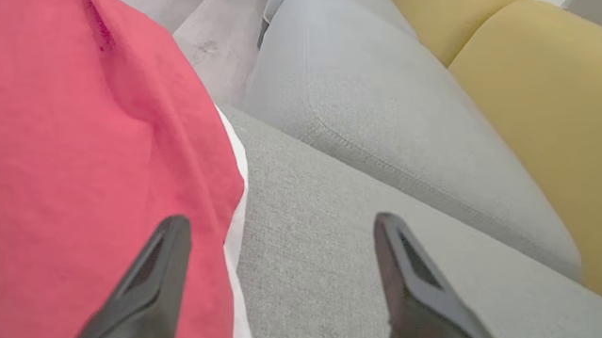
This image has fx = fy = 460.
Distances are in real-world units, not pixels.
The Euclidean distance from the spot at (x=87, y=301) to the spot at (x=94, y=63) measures 4.6 inches.
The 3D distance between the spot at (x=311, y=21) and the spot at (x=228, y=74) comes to 18.0 inches.
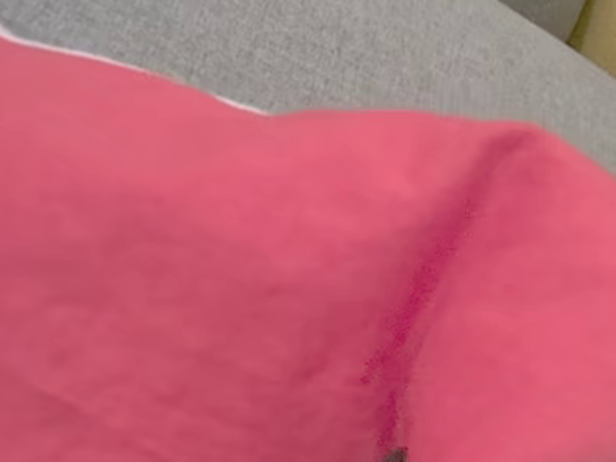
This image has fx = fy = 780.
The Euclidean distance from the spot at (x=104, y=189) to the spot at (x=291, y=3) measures 4.2 inches.
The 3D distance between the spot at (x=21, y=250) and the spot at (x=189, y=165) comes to 1.4 inches.
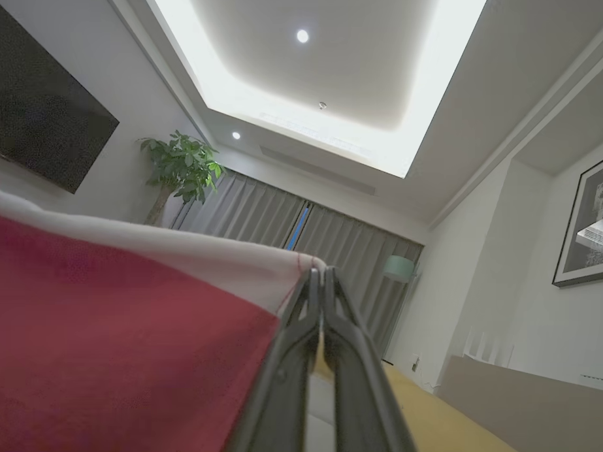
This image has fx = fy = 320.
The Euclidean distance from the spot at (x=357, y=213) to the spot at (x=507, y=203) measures 81.2 inches.
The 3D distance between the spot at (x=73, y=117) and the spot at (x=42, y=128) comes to 9.1 inches.
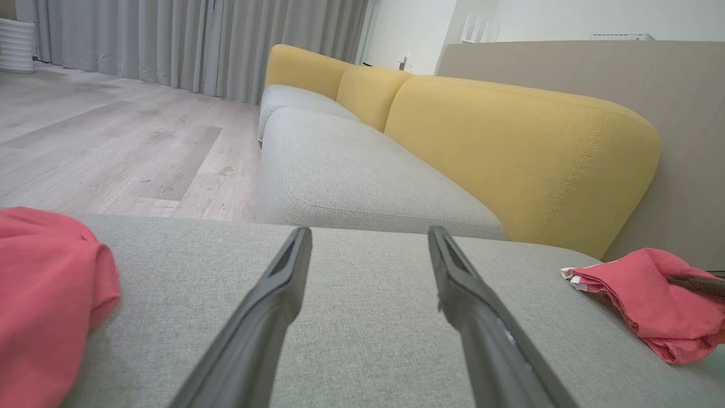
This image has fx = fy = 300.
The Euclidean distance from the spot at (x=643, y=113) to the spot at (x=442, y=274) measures 41.6 inches.
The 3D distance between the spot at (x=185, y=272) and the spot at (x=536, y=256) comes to 19.8 inches.
